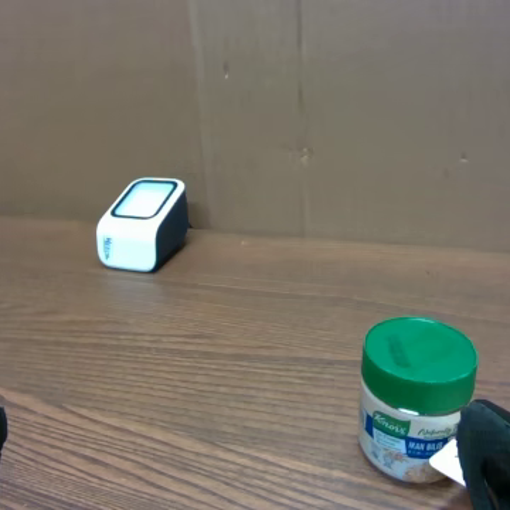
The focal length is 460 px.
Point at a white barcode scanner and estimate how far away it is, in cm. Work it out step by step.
Position in the image: (140, 231)
Edges: (98, 224), (187, 224)
Apparent span = 187 - 98 = 89 px
Real span ≈ 11.8 cm
Depth = focal length × real span / apparent span = 460 × 11.8 / 89 = 61.0 cm
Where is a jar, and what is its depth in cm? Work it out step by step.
Position in the image: (418, 369)
Edges: (403, 479), (425, 319)
Apparent span = √((425 - 403)² + (479 - 319)²) = 162 px
Real span ≈ 9.9 cm
Depth = focal length × real span / apparent span = 460 × 9.9 / 162 = 28.1 cm
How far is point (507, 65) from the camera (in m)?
0.486
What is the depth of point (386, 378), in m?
0.262
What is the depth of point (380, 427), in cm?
27.6
